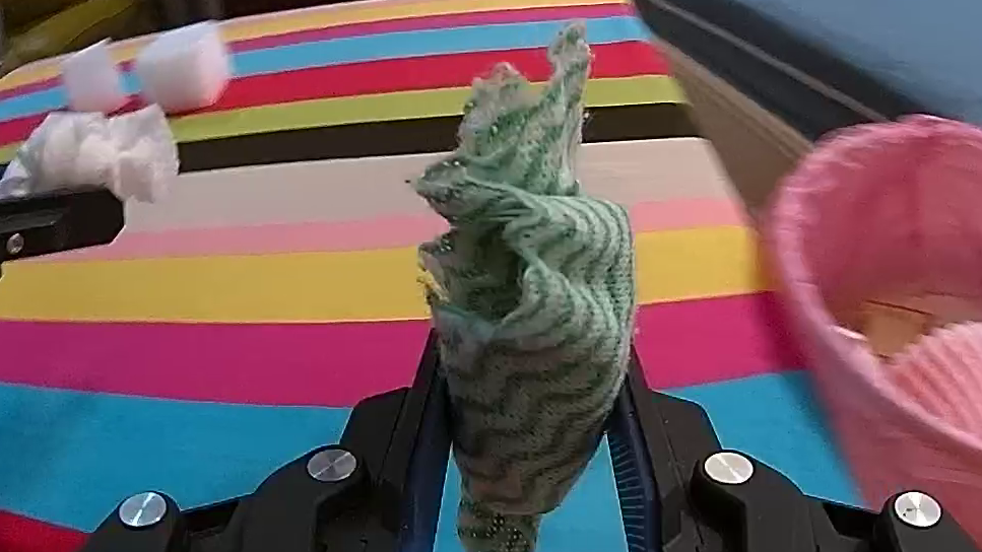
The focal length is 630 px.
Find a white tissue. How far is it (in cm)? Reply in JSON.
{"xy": [129, 155], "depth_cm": 16.8}
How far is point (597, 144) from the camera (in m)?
0.357
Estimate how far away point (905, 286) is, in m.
0.359
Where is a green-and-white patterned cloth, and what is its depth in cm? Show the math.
Location: (530, 265)
Endpoints: (433, 320), (634, 294)
Size in pixels = √((634 − 433)² + (320 − 294)²) = 203 px
Physical size ≈ 3.1 cm
Distance = focal length × physical size ÷ size in pixels = 630 × 3.1 ÷ 203 = 9.6 cm
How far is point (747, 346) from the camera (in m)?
0.226
